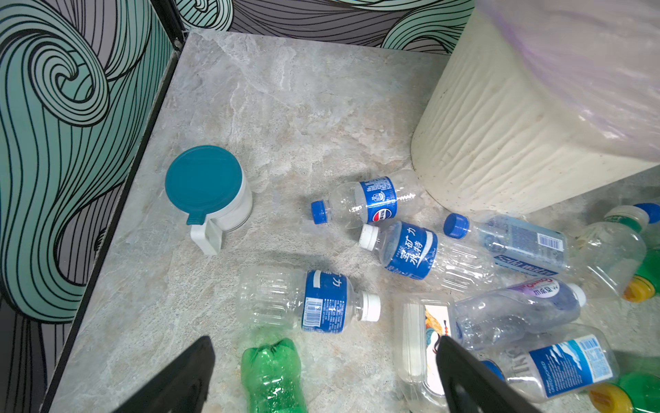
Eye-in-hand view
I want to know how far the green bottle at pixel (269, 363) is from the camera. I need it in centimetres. It's 23.7 centimetres away.
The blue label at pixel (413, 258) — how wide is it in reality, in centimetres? It measures about 4.6 centimetres.
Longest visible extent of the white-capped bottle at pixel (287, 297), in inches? Roughly 6.6 inches.
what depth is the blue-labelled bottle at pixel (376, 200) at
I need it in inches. The depth is 12.0 inches.
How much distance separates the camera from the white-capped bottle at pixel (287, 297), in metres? I'd estimate 0.259 metres.
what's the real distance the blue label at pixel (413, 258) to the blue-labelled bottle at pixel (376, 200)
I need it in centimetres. About 8.2 centimetres, straight-line.
